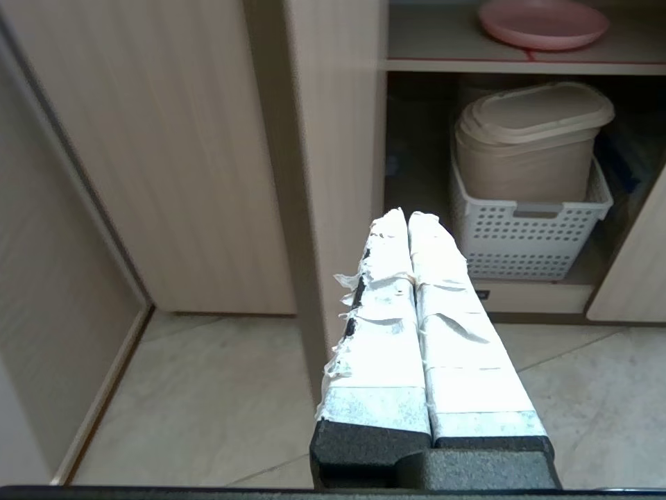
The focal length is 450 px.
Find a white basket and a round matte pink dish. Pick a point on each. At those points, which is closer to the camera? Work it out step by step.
White basket: at (521, 238), depth ≈ 82.0 cm
Round matte pink dish: at (536, 23), depth ≈ 73.9 cm
Depths: 73.9 < 82.0
Closer: round matte pink dish
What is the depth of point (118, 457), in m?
0.73
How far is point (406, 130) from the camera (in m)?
1.26
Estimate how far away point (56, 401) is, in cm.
67.7
